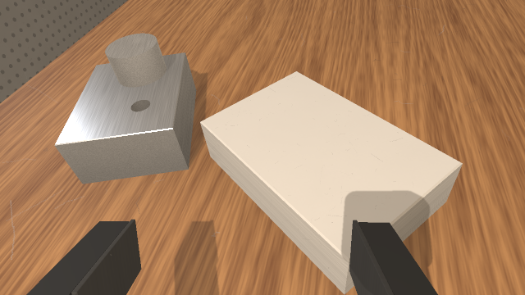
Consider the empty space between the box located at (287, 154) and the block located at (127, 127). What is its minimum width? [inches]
0.5 in
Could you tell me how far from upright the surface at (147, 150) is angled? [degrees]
0 deg
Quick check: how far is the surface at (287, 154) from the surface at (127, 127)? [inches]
3.7 in
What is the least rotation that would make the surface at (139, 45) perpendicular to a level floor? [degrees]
90 deg
